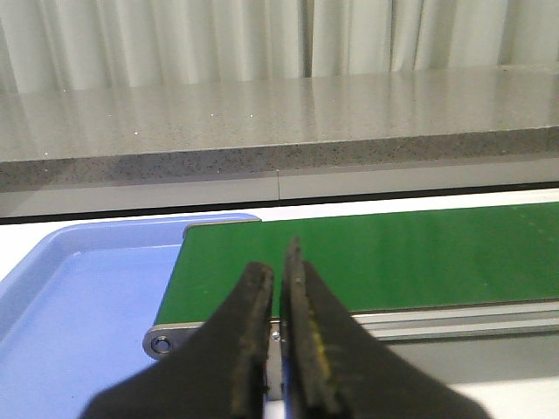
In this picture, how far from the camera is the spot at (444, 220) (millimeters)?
415 millimeters

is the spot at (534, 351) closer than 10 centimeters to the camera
nope

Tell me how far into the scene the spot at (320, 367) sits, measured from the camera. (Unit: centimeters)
6.9 centimeters

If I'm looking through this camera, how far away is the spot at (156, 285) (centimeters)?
45.7 centimeters

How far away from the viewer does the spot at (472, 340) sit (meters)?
0.312 meters

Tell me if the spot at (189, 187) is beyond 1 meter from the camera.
nope

